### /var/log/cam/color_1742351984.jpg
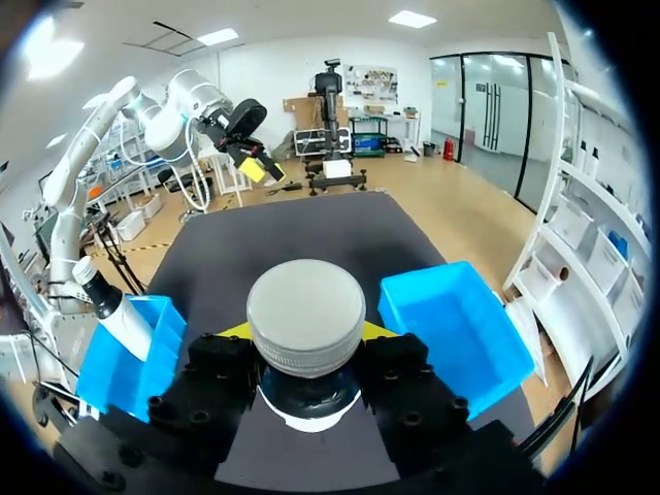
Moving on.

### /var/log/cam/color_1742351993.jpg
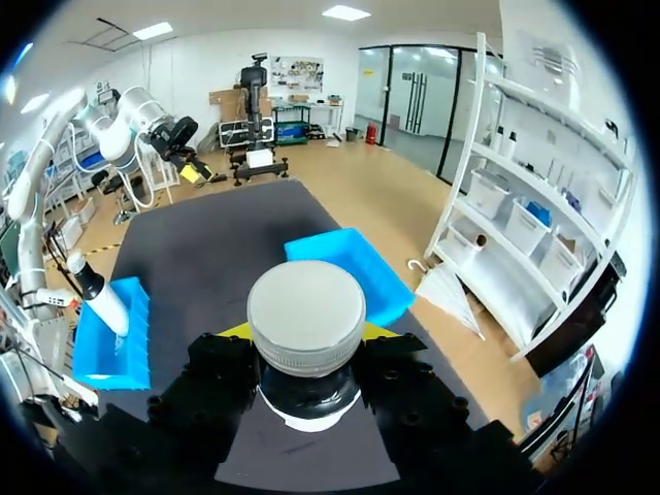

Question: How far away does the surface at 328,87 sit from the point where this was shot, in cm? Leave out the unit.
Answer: 378

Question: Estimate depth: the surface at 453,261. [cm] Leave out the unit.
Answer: 135

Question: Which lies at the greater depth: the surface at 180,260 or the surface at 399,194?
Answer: surface at 399,194

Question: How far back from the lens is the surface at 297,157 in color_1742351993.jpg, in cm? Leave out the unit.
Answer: 314

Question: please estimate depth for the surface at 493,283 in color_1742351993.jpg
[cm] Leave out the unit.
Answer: 118

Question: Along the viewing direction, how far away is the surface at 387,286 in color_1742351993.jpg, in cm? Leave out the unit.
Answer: 42

